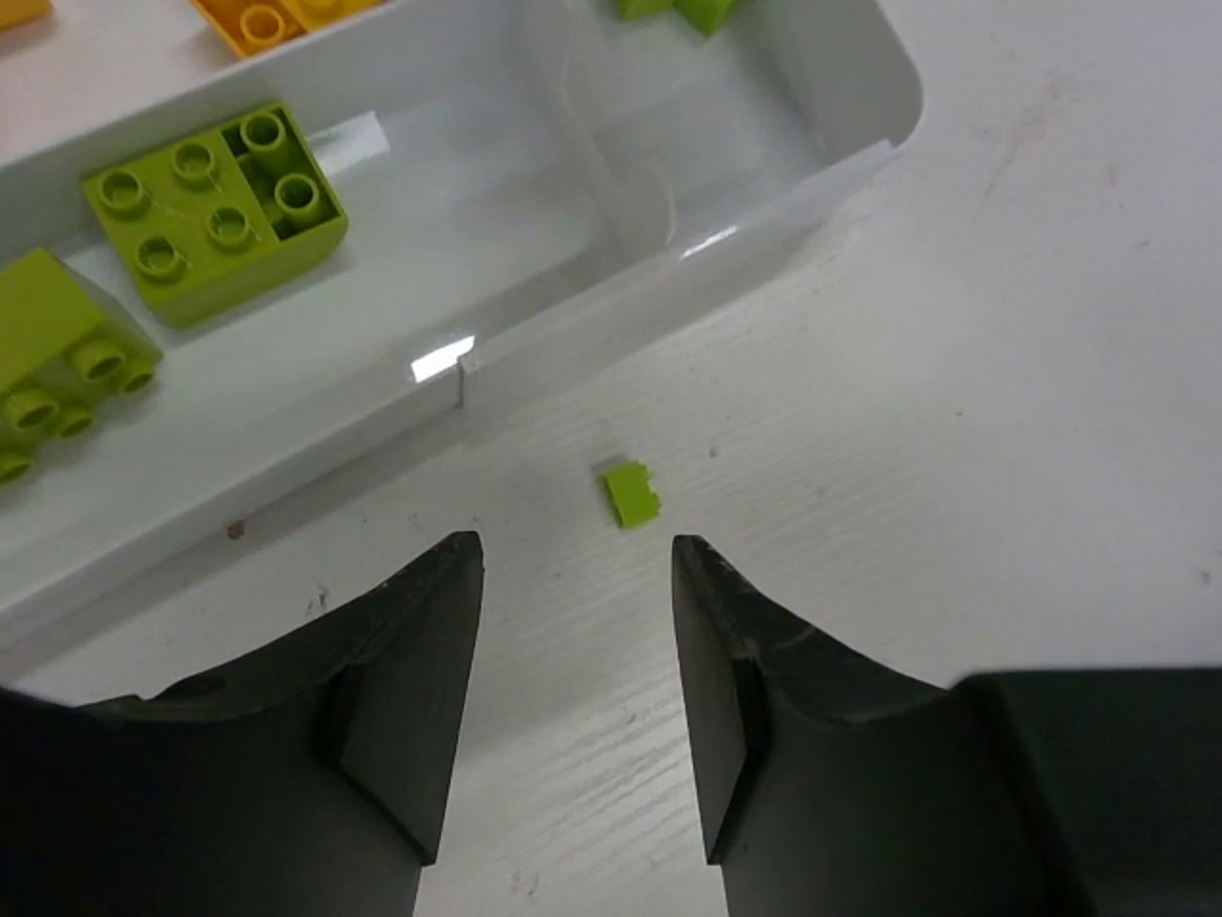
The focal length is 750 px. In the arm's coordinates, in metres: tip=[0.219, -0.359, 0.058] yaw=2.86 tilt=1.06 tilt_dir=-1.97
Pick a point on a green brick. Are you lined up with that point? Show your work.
Green brick: at (226, 211)
Spot straight below the gripper: (555, 559)
Error right in the image ≈ -0.076 m
Error up in the image ≈ 0.074 m
Image right, in the arm's axes = (cos(yaw), sin(yaw)) = (cos(2.86), sin(2.86)) = (-0.961, 0.278)
Image up, in the arm's axes = (-sin(yaw), cos(yaw)) = (-0.278, -0.961)
Move = error right × image right + error up × image up = -0.076 × (-0.961, 0.278) + 0.074 × (-0.278, -0.961) = (0.052, -0.092) m
Goal = tip + move = (0.219, -0.359) + (0.052, -0.092) = (0.271, -0.451) m
Distance to move = √(0.052² + (-0.092)²) = 0.106 m
Lined up (within 0.02 m)? 0.106 ≥ 0.02, so no
